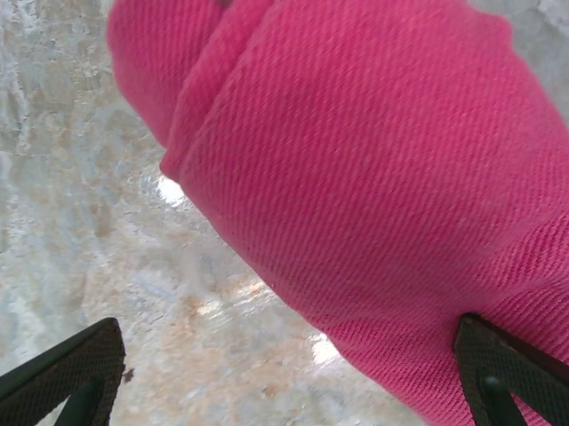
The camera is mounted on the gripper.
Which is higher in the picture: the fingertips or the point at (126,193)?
the point at (126,193)
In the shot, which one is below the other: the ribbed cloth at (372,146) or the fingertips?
the fingertips
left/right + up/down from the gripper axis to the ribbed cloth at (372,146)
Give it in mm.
18 mm to the right and 51 mm up
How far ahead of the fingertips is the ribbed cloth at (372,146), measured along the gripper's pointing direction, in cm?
0.7 cm
